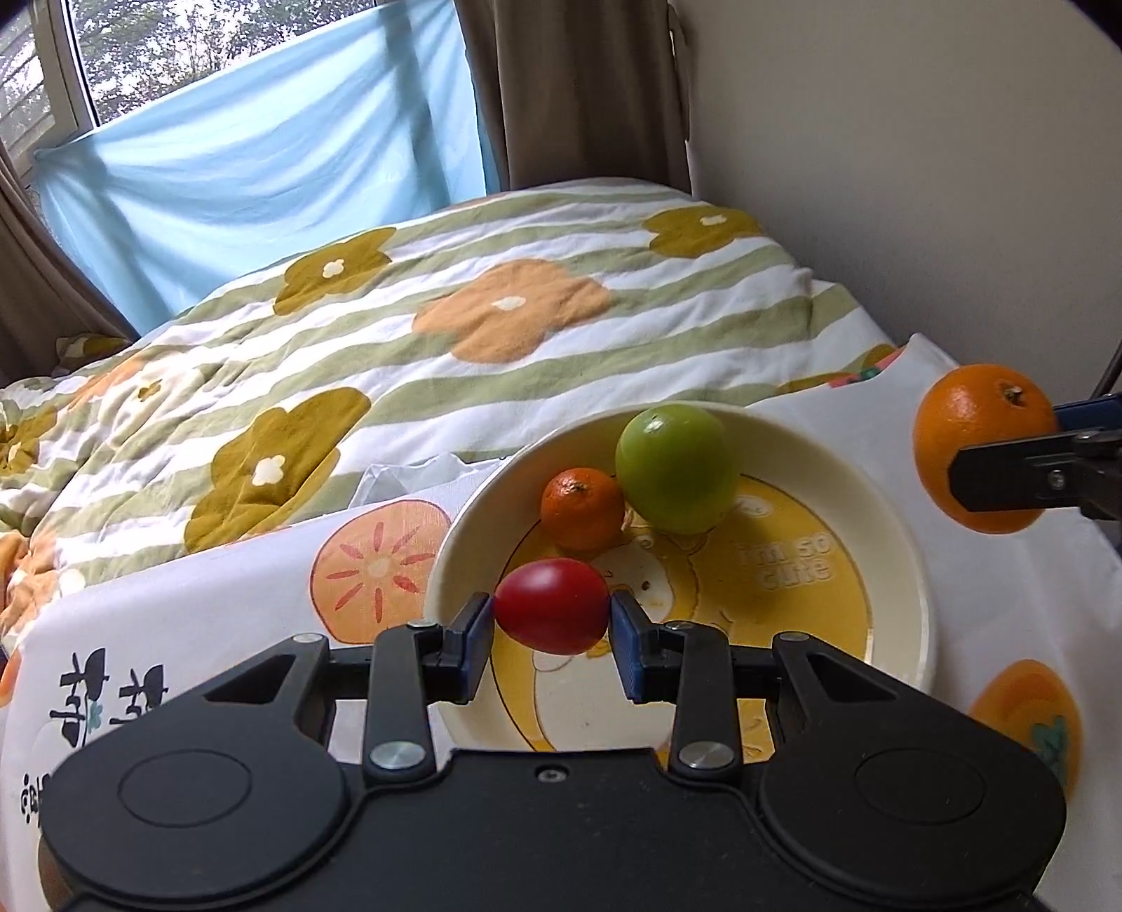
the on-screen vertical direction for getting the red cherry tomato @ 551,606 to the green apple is up
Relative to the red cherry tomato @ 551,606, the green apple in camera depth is farther.
